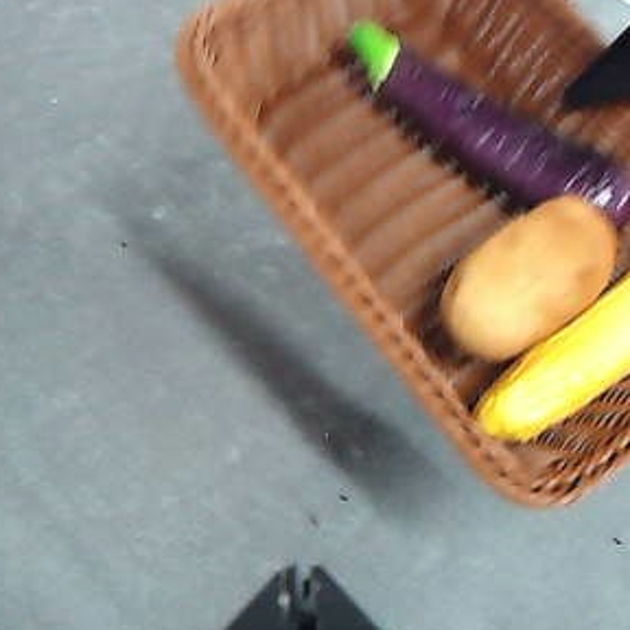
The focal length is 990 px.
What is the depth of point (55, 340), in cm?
62.7
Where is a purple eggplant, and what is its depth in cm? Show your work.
Location: (495, 145)
Edges: (364, 64), (626, 218)
Apparent size = sqrt((626 - 364)^2 + (218 - 64)^2) = 304 px
True size ≈ 17.2 cm
Depth = focal length * true size / apparent size = 990 * 17.2 / 304 = 56.0 cm
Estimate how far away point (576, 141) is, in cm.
53.6
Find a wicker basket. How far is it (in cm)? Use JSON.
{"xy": [379, 213], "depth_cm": 56.9}
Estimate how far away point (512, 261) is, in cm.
50.5
